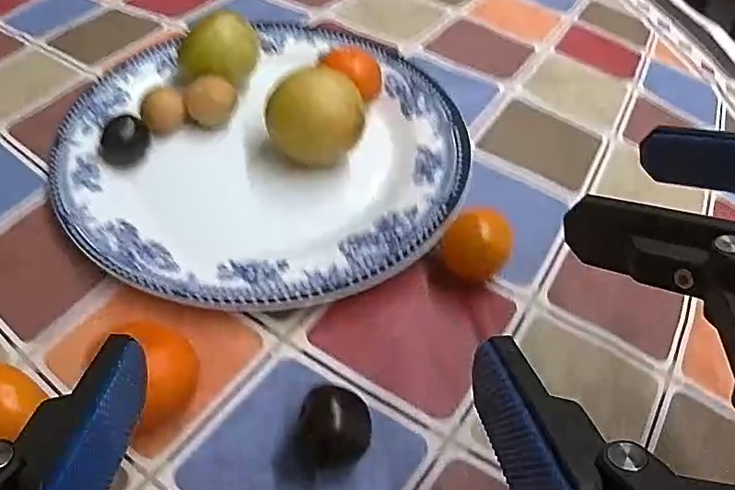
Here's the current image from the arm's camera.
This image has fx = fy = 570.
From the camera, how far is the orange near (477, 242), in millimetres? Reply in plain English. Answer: Along the camera's viewing axis, the orange near (477, 242) is 231 millimetres out.
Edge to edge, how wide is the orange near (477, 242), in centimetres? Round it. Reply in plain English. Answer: Width-wise, the orange near (477, 242) comes in at 3 centimetres.
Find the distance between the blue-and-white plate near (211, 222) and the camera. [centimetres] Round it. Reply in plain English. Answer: Relative to the camera, the blue-and-white plate near (211, 222) sits at a depth of 26 centimetres.
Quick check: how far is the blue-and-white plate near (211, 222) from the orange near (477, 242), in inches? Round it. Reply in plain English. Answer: Taking depth into account, the blue-and-white plate near (211, 222) and the orange near (477, 242) are 5 inches apart.
